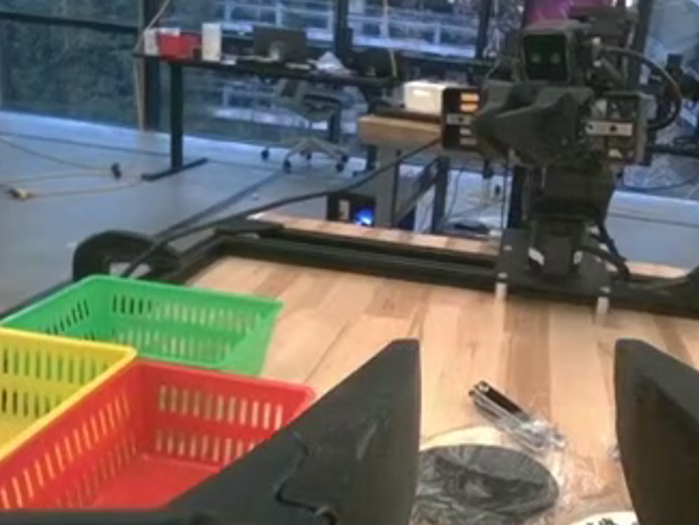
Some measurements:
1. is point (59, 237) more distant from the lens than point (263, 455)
Yes
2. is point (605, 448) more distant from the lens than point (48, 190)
No
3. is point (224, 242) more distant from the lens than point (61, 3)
No
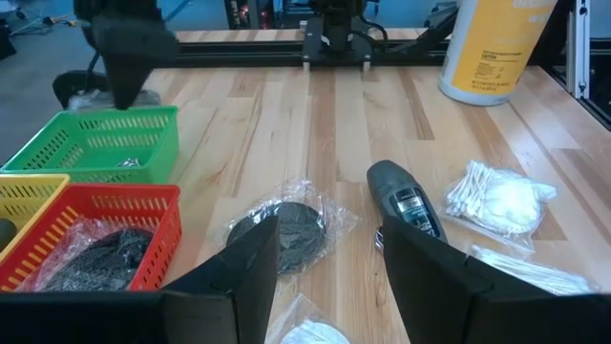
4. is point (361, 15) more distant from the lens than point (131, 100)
Yes
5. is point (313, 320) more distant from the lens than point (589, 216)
No
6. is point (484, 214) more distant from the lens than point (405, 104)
No
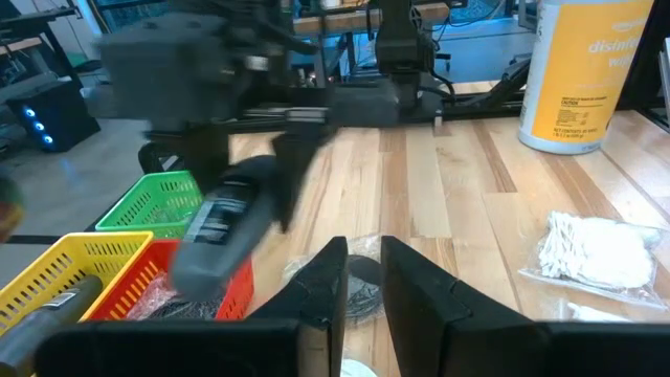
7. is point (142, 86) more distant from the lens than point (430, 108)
No
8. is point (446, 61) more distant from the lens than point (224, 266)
Yes
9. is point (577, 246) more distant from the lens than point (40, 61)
No
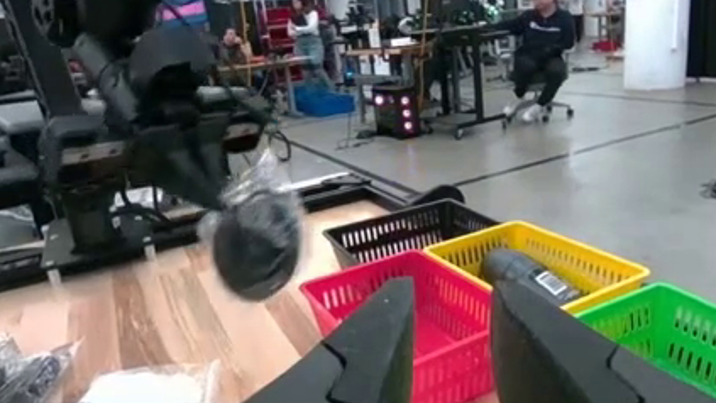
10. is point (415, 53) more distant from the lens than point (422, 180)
Yes
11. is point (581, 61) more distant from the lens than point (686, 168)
Yes
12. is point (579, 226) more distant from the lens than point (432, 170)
No
